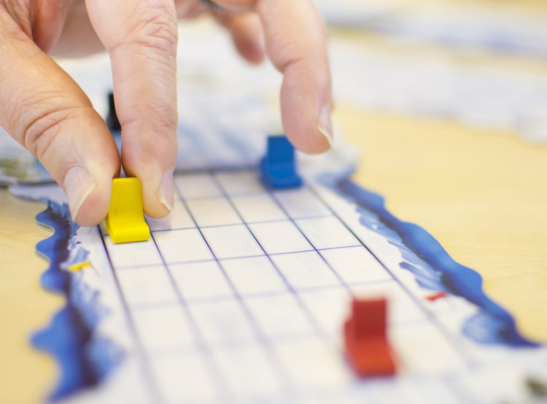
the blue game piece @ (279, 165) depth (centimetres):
34
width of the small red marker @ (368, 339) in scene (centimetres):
1
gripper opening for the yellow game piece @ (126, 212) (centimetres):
1
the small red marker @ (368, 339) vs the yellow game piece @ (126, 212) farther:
yellow game piece
